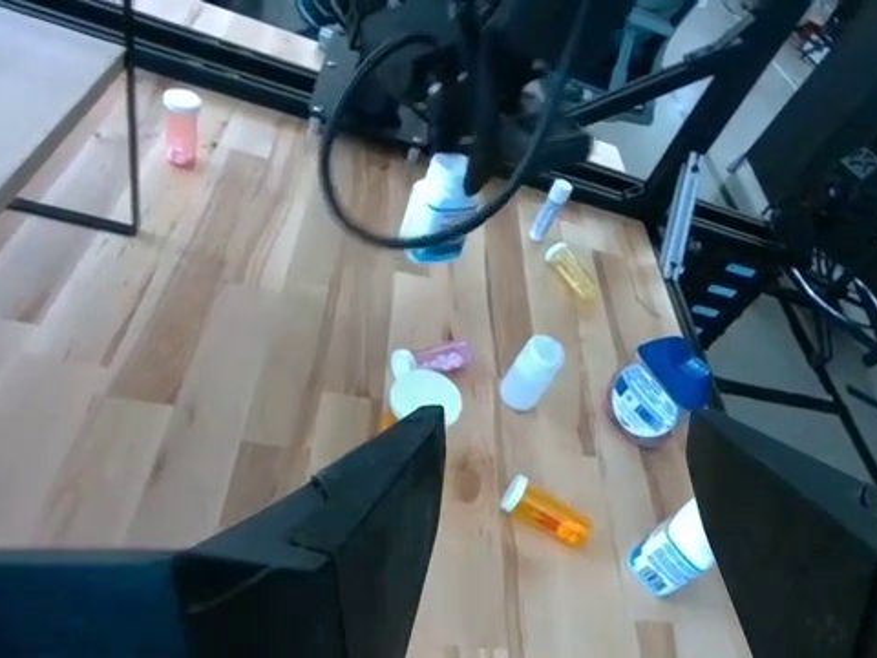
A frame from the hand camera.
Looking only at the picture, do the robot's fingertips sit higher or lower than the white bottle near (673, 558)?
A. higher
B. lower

A

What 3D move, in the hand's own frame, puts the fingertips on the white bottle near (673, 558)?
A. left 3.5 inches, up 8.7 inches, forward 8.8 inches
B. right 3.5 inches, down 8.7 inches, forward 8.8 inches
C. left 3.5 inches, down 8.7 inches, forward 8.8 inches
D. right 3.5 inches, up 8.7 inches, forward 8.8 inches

B

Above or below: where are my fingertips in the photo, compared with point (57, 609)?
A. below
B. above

B

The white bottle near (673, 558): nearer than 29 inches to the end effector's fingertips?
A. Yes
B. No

A

